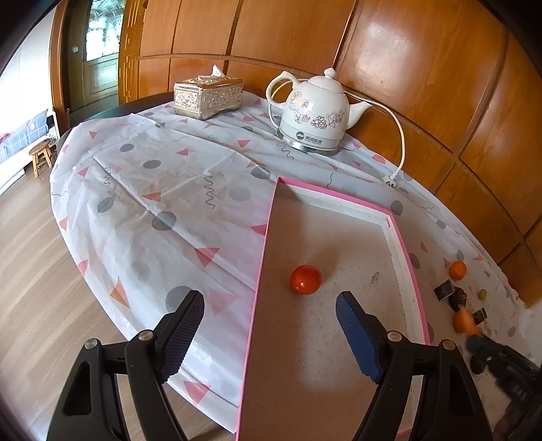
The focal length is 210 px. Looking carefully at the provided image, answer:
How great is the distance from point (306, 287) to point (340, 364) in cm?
8.2

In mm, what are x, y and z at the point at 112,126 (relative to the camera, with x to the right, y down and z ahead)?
(-397, -280, 359)

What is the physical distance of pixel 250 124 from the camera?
458 mm

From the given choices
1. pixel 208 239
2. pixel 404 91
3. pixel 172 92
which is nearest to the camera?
pixel 208 239

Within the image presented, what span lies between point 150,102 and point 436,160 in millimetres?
877

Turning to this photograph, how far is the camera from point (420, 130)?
36.7 centimetres

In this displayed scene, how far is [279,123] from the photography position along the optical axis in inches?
18.78

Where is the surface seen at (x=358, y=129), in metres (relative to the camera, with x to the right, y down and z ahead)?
(0.238, -0.284, 0.465)

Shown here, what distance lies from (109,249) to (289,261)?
20.4cm

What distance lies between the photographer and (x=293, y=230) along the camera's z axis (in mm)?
251

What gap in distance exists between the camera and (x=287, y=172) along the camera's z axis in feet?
1.114

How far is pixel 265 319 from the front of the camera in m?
0.173

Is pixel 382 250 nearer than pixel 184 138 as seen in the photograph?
Yes

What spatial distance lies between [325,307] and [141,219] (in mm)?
225

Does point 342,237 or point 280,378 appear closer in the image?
point 280,378

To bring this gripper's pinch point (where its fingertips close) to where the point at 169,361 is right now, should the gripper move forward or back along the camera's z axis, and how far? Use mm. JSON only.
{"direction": "back", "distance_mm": 69}

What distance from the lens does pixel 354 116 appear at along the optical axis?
377mm

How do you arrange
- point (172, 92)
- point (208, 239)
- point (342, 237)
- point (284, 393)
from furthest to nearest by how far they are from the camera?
point (172, 92) → point (342, 237) → point (208, 239) → point (284, 393)

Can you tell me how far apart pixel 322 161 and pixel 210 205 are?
0.239 m

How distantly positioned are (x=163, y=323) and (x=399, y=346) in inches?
3.88

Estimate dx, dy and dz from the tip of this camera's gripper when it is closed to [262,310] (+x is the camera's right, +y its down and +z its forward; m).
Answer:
(-0.006, 0.031, 0.047)

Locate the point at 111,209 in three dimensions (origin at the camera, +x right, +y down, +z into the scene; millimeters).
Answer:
(-203, -34, 210)

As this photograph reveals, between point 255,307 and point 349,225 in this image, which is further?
point 349,225

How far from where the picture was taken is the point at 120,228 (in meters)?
0.197

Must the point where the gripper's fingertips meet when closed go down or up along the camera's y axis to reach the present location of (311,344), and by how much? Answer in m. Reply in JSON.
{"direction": "down", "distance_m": 0.061}

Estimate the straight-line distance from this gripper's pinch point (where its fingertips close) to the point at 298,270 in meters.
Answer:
0.064

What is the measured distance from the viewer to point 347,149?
484 mm
